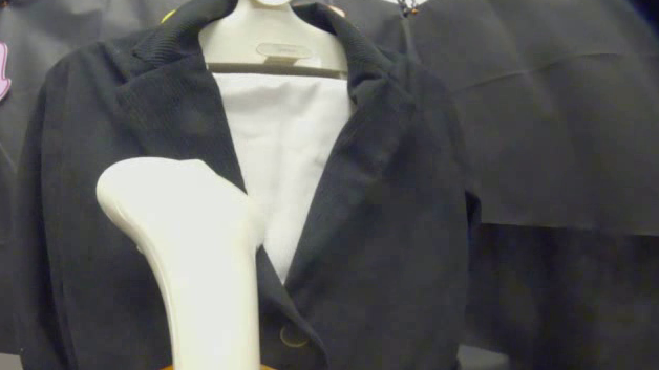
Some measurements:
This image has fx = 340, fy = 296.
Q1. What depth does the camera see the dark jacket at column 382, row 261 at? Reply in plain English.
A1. Somewhere near 26.7 centimetres.

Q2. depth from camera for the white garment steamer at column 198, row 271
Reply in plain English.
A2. 10.6 centimetres or so.

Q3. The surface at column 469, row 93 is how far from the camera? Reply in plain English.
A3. Estimated at 84.6 centimetres.

